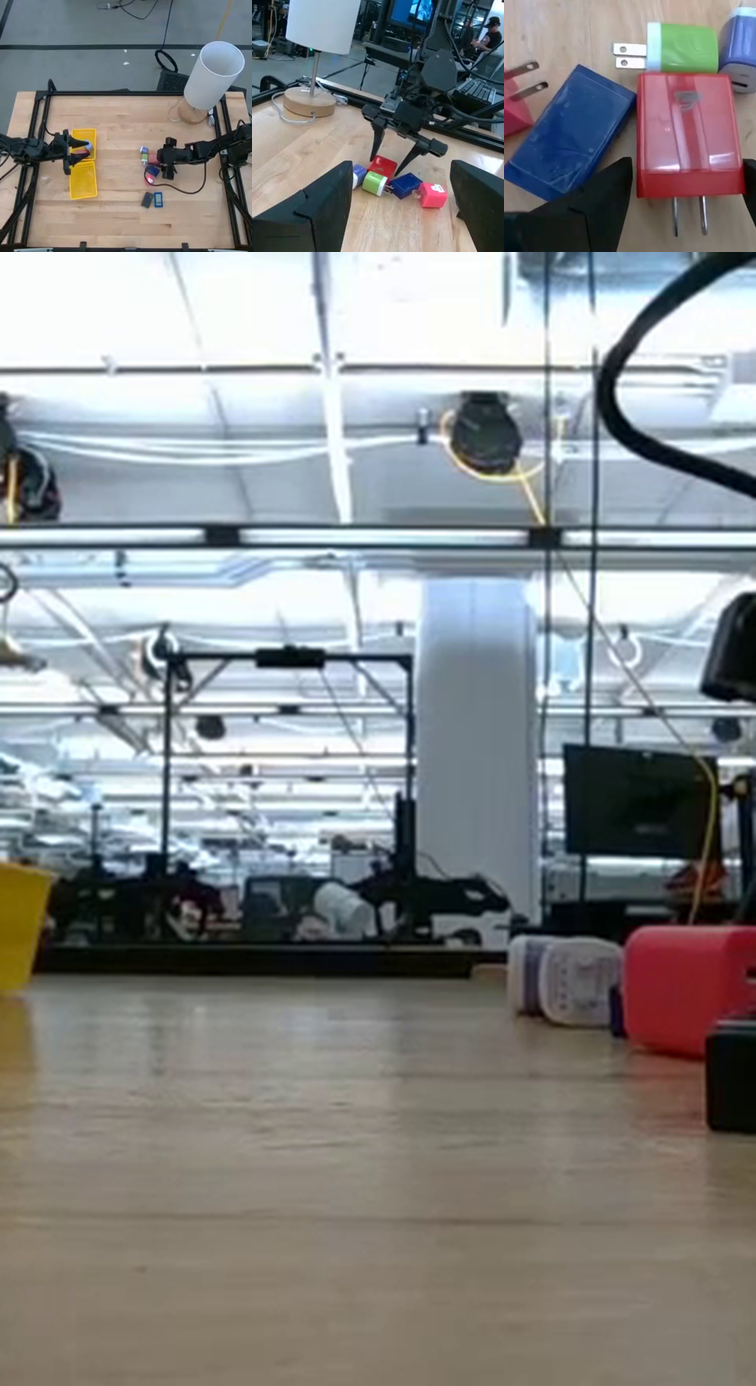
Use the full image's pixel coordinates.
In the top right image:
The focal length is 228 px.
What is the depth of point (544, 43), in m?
0.130
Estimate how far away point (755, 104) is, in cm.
13.2
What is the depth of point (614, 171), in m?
0.087
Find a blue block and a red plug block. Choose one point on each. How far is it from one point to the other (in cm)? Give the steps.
Blue block: pixel (570, 140), depth ≈ 9.7 cm
Red plug block: pixel (690, 133), depth ≈ 9.3 cm
Gap across the image ≈ 5.1 cm
Depth gap = 9.7 - 9.3 = 0.4 cm
Straight-line distance = √(gap across the image² + depth gap²) = √(5.1² + 0.4²) = 5.1 cm
